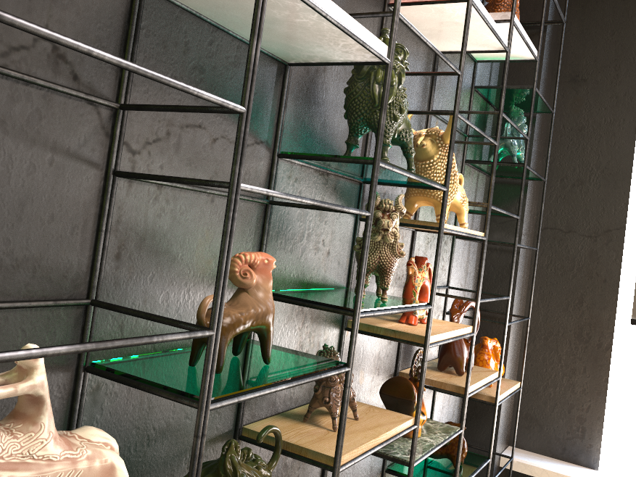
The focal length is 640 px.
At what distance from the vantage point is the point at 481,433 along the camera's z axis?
3.26 metres

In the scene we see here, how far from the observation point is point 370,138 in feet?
6.44

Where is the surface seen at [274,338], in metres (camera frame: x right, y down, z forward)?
(-0.11, 0.25, 1.63)

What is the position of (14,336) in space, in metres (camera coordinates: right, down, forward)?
(-0.46, 0.15, 0.98)

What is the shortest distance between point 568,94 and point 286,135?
239 cm

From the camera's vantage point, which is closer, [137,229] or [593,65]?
[137,229]

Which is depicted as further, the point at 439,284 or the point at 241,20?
the point at 439,284

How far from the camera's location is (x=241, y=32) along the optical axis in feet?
4.32

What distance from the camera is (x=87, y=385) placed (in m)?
1.10

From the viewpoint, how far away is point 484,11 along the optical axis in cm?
198

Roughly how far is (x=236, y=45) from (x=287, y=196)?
1.46 feet

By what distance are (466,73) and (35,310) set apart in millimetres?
2207

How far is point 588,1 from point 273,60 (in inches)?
103

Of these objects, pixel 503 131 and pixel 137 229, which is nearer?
pixel 137 229

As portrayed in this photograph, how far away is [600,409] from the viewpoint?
3.28 metres

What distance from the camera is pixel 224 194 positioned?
4.47 feet

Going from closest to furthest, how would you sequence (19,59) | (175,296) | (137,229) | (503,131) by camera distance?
1. (19,59)
2. (137,229)
3. (175,296)
4. (503,131)

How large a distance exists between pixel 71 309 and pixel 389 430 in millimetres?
935

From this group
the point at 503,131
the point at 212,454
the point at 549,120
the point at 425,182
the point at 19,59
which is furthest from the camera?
the point at 549,120

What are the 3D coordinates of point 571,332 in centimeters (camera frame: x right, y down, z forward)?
(130, 48, 336)

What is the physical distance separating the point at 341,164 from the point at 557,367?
231cm

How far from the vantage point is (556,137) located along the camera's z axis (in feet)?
11.3

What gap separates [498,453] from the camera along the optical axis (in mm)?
3189
